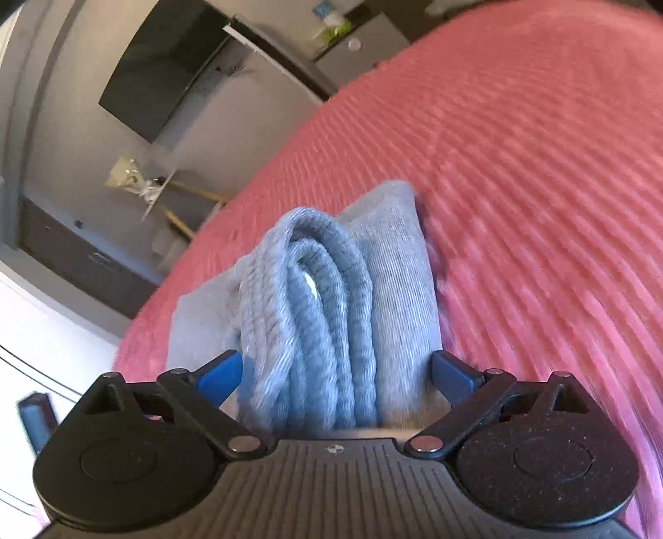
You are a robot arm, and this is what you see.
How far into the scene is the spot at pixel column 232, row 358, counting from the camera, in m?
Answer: 0.114 meters
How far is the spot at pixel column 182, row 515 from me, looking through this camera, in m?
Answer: 0.036 meters
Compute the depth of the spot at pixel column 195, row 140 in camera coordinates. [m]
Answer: 1.779 meters
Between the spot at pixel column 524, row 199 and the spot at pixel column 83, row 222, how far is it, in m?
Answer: 3.052 meters
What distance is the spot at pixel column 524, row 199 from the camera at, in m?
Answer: 0.150 meters
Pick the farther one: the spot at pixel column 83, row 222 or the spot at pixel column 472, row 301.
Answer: the spot at pixel column 83, row 222
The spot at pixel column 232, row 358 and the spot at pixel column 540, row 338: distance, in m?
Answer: 0.129 meters
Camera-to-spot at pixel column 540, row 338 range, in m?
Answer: 0.112 meters
